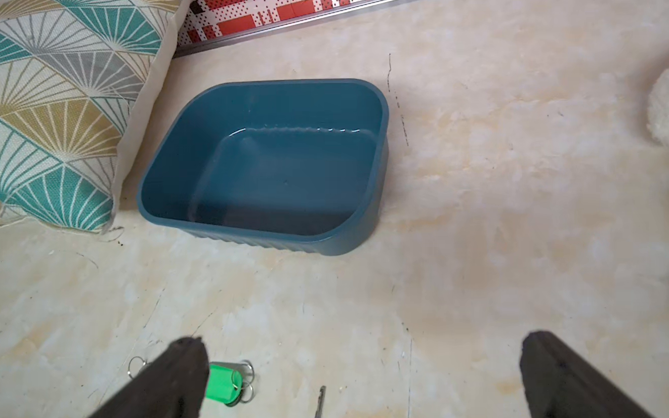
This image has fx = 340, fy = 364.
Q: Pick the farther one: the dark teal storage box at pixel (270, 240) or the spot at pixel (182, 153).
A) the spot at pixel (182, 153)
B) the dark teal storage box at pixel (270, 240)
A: A
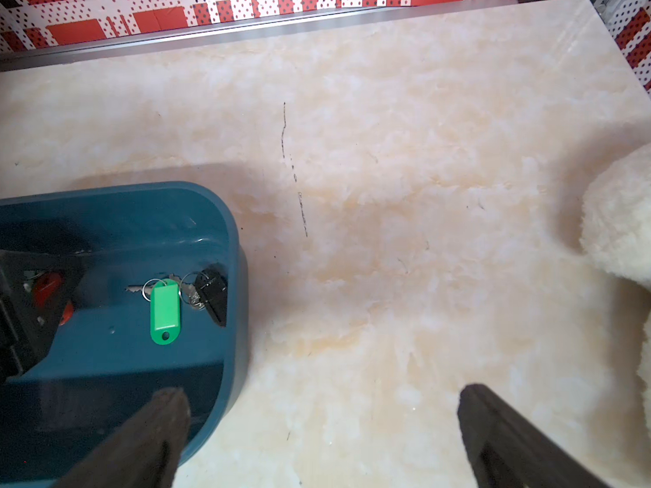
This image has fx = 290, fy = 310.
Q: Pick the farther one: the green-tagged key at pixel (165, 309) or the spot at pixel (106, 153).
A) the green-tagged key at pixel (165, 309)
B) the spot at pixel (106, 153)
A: B
